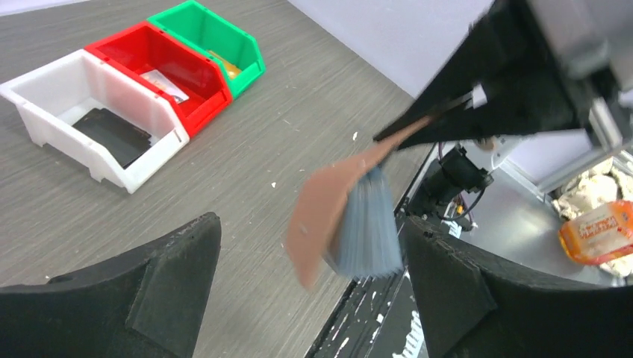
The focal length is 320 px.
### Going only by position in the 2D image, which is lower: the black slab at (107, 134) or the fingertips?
In the 2D image, the fingertips appear lower than the black slab at (107, 134).

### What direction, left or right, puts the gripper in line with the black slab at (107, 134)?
My answer: left.

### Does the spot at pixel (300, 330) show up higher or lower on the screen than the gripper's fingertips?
The spot at pixel (300, 330) is lower in the image.

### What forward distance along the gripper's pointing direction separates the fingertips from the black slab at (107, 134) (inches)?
Something like 10.6 inches.

